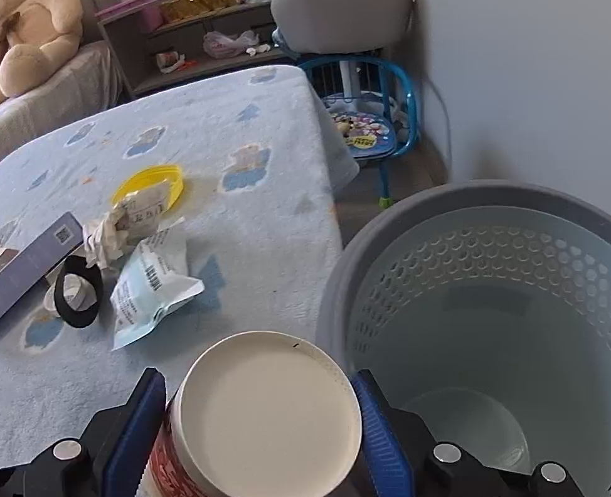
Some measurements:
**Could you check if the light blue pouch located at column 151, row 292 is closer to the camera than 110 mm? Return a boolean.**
False

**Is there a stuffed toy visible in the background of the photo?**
Yes, there is.

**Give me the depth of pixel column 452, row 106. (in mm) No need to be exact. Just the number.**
799

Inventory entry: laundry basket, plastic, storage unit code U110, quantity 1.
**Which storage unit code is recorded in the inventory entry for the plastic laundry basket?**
The recorded storage unit code is U110.

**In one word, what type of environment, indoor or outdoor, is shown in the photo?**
Indoor

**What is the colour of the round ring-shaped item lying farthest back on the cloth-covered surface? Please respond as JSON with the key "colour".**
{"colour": "yellow"}

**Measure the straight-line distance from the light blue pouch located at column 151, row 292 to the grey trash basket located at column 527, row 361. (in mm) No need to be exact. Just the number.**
349

